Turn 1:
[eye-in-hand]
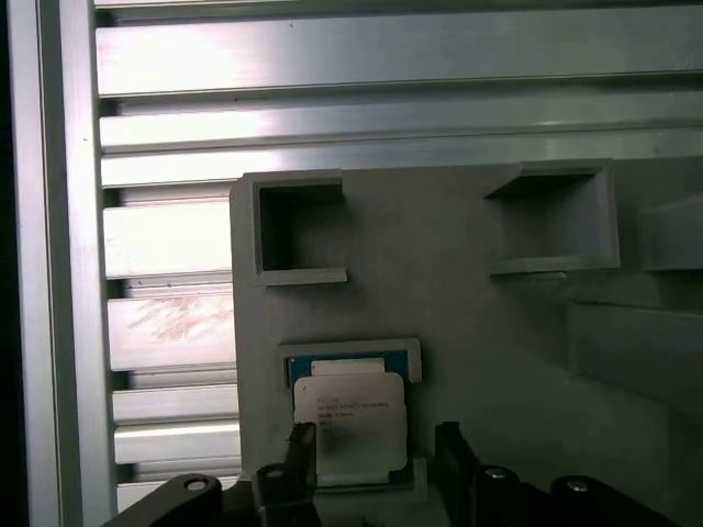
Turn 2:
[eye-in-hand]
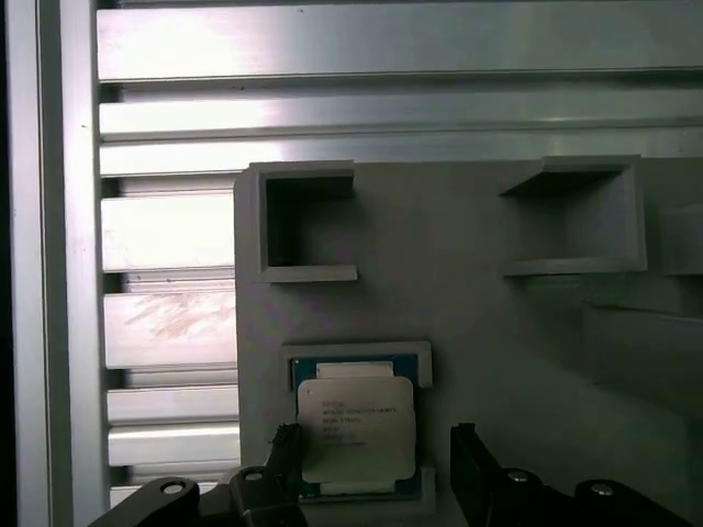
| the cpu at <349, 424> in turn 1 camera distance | 0.166 m |
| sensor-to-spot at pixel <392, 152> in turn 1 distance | 0.193 m |
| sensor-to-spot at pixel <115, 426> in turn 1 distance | 0.188 m |
